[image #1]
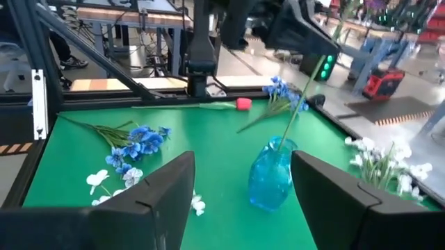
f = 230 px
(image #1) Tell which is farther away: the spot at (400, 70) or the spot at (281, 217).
The spot at (400, 70)
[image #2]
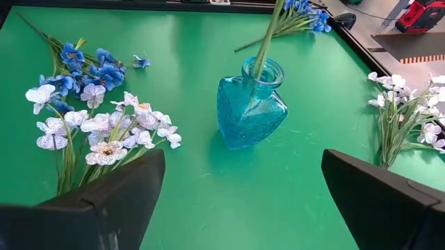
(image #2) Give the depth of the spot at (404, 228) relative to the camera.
6.5 centimeters
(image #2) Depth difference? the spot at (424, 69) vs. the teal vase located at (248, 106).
219.6 centimeters
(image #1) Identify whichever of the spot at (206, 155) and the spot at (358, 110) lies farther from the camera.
The spot at (358, 110)
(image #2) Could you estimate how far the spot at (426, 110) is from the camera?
41.7 centimeters
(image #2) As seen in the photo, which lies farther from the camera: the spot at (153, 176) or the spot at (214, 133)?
The spot at (214, 133)
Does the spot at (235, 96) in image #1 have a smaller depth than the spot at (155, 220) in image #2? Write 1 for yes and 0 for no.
0
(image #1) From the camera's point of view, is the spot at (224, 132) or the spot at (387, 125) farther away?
The spot at (387, 125)
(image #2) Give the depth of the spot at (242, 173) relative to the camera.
30.3 centimeters
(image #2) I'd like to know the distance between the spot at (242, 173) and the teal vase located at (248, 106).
10.0 centimeters
